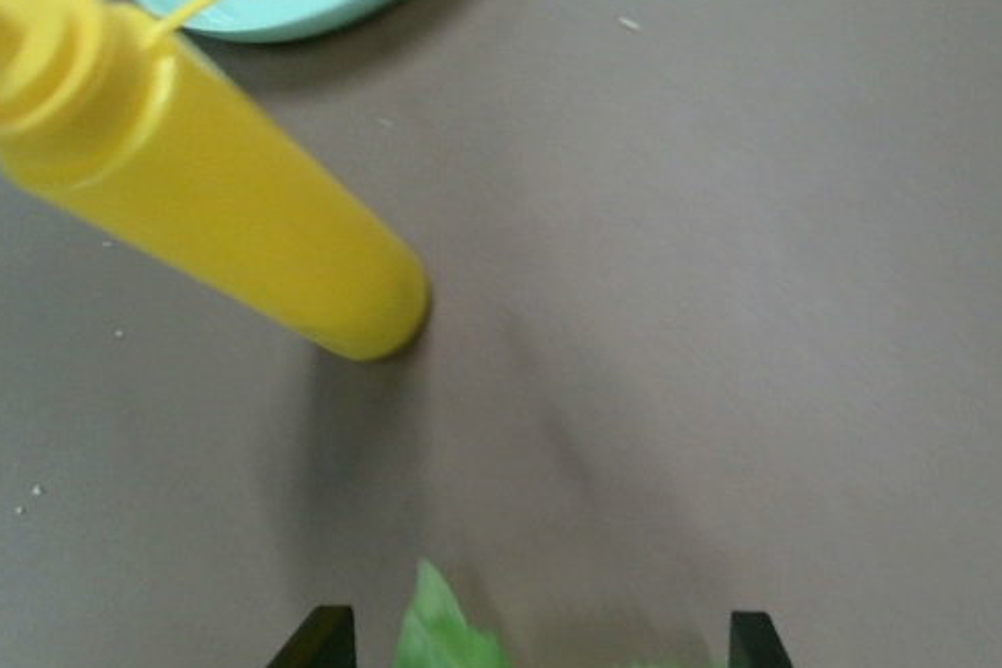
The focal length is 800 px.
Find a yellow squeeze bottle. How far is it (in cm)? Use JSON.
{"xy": [99, 111], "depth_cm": 15.9}
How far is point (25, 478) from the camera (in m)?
0.310
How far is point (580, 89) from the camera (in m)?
0.310
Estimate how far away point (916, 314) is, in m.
0.250
